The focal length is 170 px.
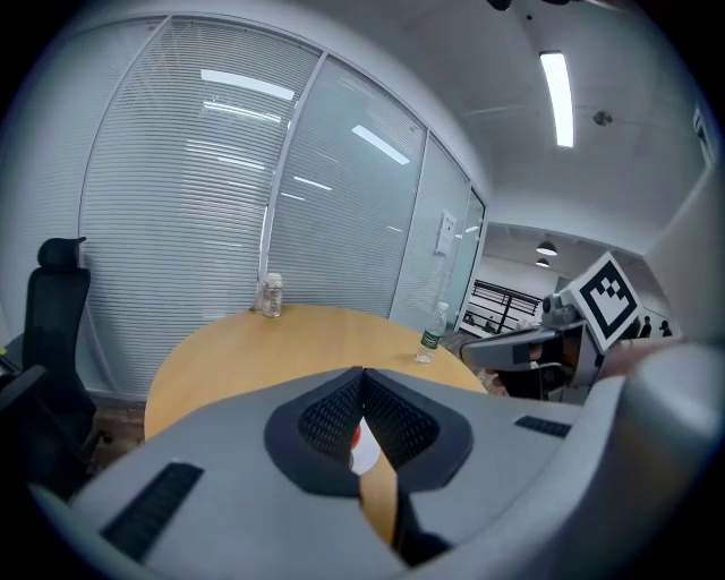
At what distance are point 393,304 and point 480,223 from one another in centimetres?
256.9

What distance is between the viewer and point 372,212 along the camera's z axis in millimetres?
1124

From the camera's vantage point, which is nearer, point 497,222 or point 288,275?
point 288,275

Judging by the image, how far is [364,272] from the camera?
48.12 inches

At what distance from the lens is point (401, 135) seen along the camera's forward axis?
107.8 centimetres

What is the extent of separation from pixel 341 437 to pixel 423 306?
1947mm

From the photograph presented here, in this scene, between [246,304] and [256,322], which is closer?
[256,322]

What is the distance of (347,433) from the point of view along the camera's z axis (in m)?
0.080

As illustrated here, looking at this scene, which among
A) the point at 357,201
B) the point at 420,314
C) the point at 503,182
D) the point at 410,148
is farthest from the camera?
the point at 503,182

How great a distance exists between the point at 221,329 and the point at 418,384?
0.656 meters

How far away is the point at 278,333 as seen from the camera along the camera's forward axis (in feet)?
1.826

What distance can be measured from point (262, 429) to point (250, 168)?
3.244ft

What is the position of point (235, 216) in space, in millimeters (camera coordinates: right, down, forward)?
(-603, -339, 658)

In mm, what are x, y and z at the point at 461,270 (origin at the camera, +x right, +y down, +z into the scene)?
(1544, -295, 2469)

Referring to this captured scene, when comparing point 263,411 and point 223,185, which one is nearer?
point 263,411

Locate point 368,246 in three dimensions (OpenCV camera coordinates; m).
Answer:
(0.037, -0.301, 1.187)

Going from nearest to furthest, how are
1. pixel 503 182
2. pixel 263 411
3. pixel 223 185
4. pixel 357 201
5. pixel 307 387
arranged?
pixel 263 411, pixel 307 387, pixel 223 185, pixel 357 201, pixel 503 182

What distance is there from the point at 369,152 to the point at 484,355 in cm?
129.3

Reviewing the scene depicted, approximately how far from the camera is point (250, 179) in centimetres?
64.5

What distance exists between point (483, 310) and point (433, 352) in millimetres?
3919

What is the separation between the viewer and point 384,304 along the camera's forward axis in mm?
1457

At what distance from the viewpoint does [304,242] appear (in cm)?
90.3

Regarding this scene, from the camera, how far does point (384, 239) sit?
1260 mm
